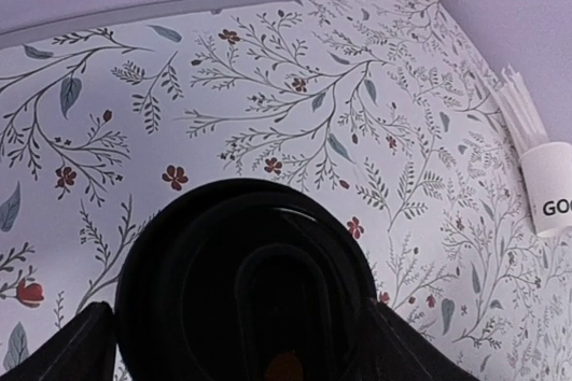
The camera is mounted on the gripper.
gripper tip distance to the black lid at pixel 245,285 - 1.2 centimeters
